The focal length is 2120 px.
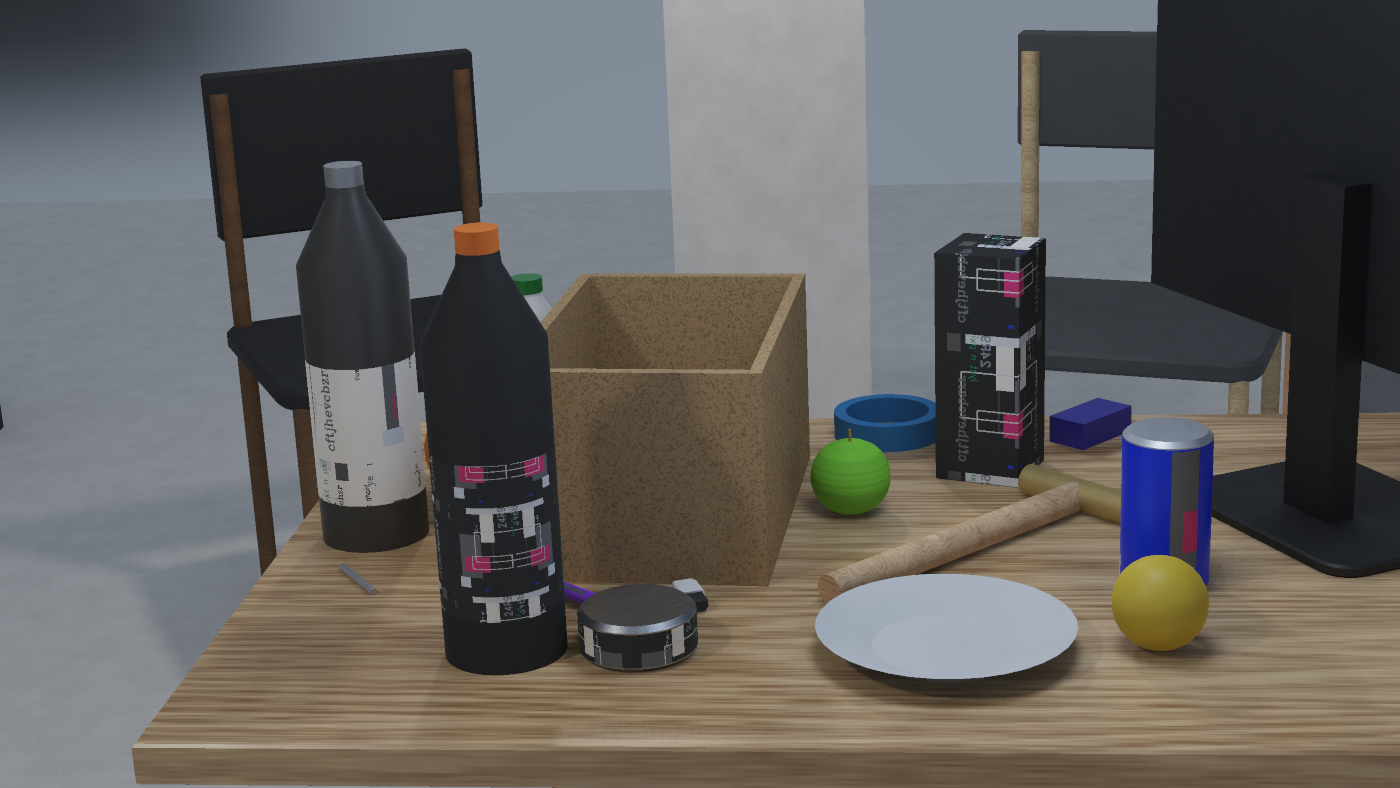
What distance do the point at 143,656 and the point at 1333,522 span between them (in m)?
2.08

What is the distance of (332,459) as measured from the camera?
1.71 metres

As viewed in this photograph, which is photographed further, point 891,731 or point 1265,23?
point 1265,23

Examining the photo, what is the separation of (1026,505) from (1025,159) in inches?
66.74

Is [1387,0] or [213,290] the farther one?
[213,290]

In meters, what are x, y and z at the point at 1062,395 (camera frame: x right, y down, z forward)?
(0.733, 0.003, 4.293)

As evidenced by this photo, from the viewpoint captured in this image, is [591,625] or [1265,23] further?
[1265,23]

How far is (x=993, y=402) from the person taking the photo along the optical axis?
179.3 centimetres

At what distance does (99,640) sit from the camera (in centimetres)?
329.9

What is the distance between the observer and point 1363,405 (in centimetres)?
325.9

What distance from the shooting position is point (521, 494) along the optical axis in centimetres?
145.3

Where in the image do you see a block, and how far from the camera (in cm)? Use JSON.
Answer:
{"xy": [1089, 423], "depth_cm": 189.1}

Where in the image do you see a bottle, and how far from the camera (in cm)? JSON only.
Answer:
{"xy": [493, 467], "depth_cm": 144.1}

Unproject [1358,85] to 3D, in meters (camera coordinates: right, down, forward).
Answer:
(0.496, -0.233, 1.600)

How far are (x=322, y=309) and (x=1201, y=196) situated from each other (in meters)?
0.74

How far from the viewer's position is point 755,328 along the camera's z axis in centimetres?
186.5

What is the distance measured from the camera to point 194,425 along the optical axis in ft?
14.22

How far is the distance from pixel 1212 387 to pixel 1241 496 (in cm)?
263.6

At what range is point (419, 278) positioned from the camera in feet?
17.87
